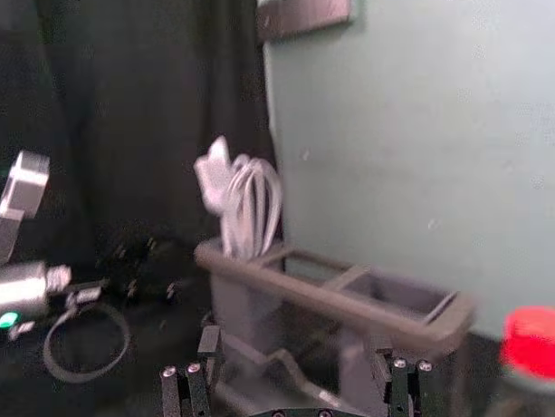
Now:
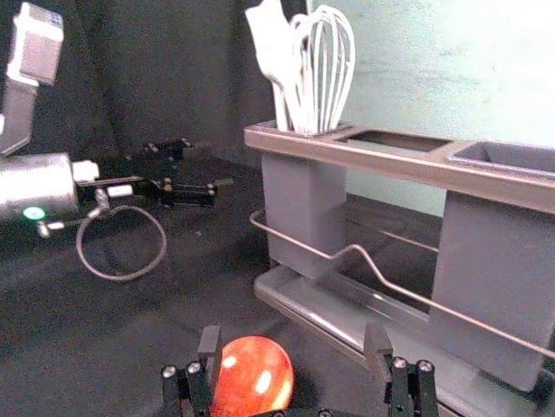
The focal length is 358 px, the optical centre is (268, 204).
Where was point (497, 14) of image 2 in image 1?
[423, 125]
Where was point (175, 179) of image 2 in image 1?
[139, 278]
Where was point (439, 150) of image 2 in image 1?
[334, 280]
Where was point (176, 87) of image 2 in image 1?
[150, 177]
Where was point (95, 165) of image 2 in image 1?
[68, 270]
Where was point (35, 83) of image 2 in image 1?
[21, 214]
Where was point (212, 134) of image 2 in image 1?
[183, 218]
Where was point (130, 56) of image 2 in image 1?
[109, 152]
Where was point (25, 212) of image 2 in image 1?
out of view
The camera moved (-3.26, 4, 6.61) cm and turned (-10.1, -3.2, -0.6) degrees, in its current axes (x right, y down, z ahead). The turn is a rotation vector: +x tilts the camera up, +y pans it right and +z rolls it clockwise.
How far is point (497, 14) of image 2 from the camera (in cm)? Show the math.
Match in image 1: (423, 125)
Lens distortion: small
Corrected for the turn = (423, 125) rotated by (10.1, 3.2, 0.6) degrees = (459, 54)
Parallax in y = 54 - 14 = 40 px
Pixels from centre = 54 - 204 = -150 px
Depth = (focal length * move down - pixels from centre * move ahead) / parallax = (358 * 4 - (-150) * 6.61) / 40 = (1432 - (-991.5)) / 40 = 2423.5 / 40 = 60.6 cm
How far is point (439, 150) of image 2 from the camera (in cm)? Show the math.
Match in image 1: (334, 280)
Lens distortion: small
Corrected for the turn = (334, 280) rotated by (10.1, 3.2, 0.6) degrees = (353, 217)
Parallax in x = 353 - 439 = -86 px
Pixels from centre = 353 - 268 = 85 px
Depth = (focal length * move right - pixels from centre * move ahead) / parallax = (358 * (-3.26) - 85 * 6.61) / (-86) = (-1167.08 - 561.85) / (-86) = -1728.93 / (-86) = 20.1 cm
